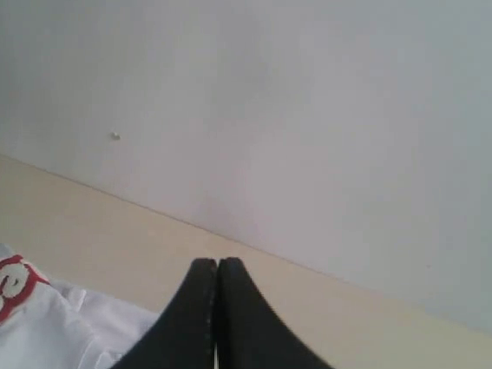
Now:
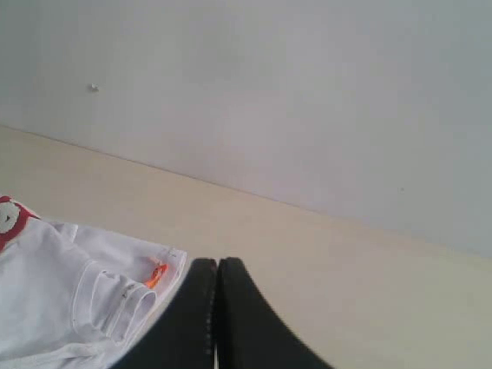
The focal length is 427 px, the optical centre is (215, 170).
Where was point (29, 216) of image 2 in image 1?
[37, 280]
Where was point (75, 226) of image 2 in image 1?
[83, 291]
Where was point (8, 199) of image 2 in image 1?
[19, 259]
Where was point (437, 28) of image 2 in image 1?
[473, 110]
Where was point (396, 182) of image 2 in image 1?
[422, 261]
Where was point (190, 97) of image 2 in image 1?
[210, 154]
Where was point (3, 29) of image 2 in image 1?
[31, 74]
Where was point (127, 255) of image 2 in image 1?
[133, 329]
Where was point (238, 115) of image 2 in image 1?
[258, 176]
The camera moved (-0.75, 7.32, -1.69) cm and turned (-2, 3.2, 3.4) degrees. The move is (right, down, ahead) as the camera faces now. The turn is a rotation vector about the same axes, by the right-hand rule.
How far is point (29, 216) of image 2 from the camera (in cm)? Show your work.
In image 1: (37, 280)
Lens distortion: small
Corrected for the turn = (37, 280) rotated by (2, -3.2, -3.4) degrees = (17, 278)
Disparity in y = 278 - 216 = 62 px
Pixels from centre = 278 - 170 = 108 px
Depth = (focal length · move down - pixels from centre · move ahead) / disparity = (427 · 7.32 - 108 · (-1.69)) / 62 = (3125.64 - (-182.52)) / 62 = 3308.16 / 62 = 53.4 cm
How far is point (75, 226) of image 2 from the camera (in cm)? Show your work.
In image 1: (83, 291)
Lens distortion: small
Corrected for the turn = (83, 291) rotated by (2, -3.2, -3.4) degrees = (65, 285)
Disparity in y = 285 - 226 = 59 px
Pixels from centre = 285 - 170 = 115 px
Depth = (focal length · move down - pixels from centre · move ahead) / disparity = (427 · 7.32 - 115 · (-1.69)) / 59 = (3125.64 - (-194.35)) / 59 = 3319.99 / 59 = 56.3 cm
